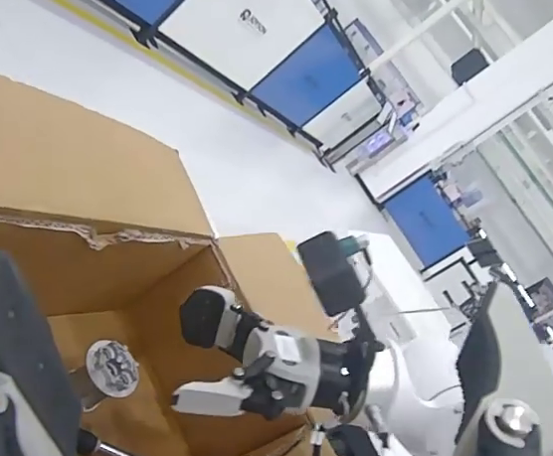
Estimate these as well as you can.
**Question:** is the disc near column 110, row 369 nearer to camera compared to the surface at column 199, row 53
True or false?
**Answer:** true

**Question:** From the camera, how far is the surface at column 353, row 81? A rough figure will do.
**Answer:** Depth: 5.2m.

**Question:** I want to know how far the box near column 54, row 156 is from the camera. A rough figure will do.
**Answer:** I'd say 0.4m.

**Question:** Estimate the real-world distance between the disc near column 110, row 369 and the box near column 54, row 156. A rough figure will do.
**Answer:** Straight line: 0.2m.

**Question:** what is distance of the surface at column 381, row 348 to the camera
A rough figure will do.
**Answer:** Somewhere near 0.4m.

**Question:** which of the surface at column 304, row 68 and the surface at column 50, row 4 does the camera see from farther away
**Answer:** That's the surface at column 304, row 68.

